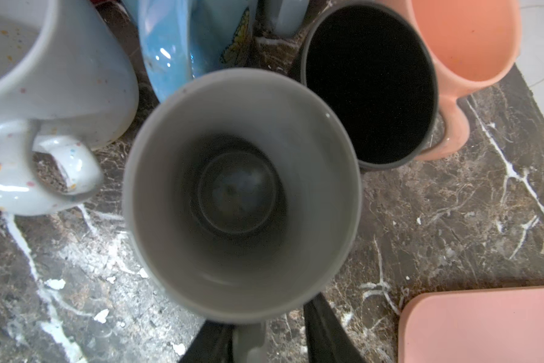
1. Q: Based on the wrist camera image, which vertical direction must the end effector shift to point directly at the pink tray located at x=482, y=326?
Down.
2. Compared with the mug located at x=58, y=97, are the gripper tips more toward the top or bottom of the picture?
Bottom.
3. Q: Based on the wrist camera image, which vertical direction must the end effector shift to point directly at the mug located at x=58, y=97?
Up.
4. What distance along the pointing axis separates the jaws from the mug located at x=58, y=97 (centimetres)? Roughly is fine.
3cm.
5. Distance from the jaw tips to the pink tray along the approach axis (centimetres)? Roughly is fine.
7cm.
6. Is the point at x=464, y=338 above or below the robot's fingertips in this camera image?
Below.
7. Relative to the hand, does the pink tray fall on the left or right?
Right.
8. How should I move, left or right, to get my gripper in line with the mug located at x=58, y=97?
Left.
